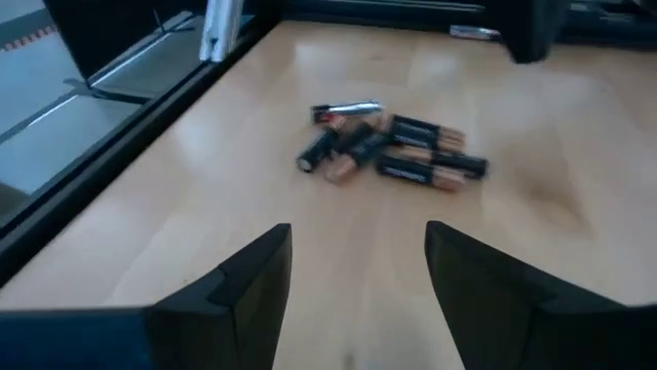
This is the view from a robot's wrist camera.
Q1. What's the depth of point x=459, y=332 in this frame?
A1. 85 mm.

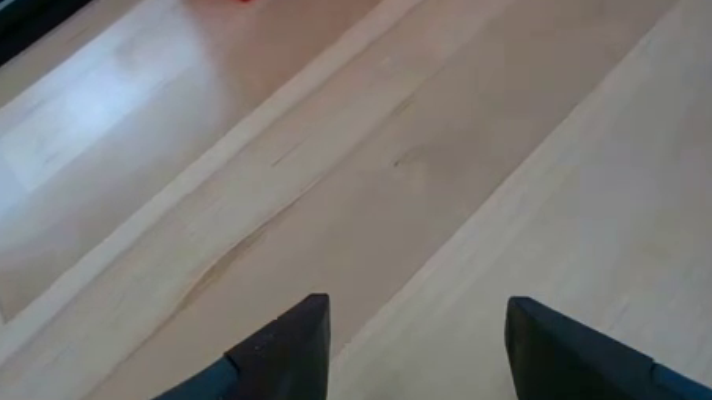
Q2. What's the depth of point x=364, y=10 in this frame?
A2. 220 mm.

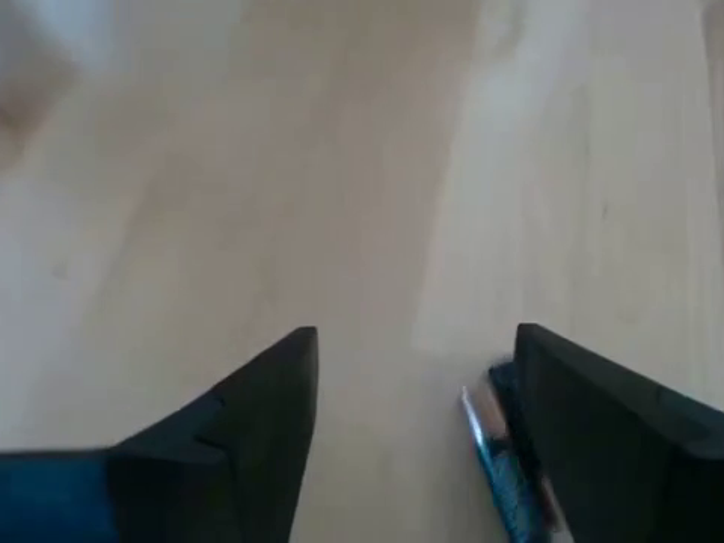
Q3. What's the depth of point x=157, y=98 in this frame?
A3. 177 mm.

